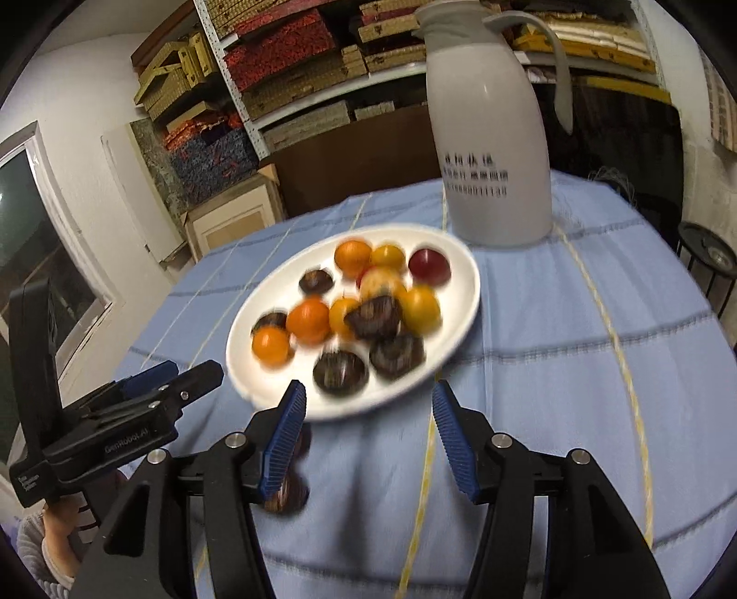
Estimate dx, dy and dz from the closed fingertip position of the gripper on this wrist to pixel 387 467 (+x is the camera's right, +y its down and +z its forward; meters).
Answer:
(0.010, 0.065, 0.039)

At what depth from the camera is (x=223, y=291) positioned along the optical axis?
45.4cm

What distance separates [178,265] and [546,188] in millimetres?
1622

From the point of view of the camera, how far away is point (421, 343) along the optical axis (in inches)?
7.88

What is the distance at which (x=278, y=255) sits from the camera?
0.479m

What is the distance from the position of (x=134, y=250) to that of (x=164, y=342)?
107.9cm

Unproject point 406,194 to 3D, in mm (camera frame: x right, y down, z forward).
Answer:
(68, -227, 499)

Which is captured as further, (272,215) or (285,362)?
(272,215)

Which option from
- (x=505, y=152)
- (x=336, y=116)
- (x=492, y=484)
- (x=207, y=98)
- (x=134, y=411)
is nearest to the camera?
(x=492, y=484)

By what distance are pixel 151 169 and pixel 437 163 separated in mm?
1456

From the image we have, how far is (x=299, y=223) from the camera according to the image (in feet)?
1.842

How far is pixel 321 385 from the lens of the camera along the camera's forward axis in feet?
0.667

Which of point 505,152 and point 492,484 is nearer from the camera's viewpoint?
point 492,484

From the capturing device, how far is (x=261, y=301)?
32.6 cm

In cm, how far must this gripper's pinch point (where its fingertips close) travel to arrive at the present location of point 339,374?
7.5

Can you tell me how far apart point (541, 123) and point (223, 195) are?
133.3 centimetres

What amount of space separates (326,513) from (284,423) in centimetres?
11.5

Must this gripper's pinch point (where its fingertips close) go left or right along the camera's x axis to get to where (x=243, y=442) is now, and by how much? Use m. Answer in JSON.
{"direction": "left", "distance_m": 0.039}

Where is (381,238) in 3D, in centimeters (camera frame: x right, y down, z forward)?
(1.4, -9.5, 34.6)

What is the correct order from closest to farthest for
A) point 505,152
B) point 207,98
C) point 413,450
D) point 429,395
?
point 413,450 → point 429,395 → point 505,152 → point 207,98

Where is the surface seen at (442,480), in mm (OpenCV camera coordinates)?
(45, 103, 151)

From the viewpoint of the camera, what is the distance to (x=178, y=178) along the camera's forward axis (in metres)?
1.207

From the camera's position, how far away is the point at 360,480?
0.166m

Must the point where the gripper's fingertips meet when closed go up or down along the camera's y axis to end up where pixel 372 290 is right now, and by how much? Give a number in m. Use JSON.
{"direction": "up", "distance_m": 0.057}

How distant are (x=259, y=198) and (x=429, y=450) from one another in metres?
1.230

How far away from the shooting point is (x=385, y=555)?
0.123 m
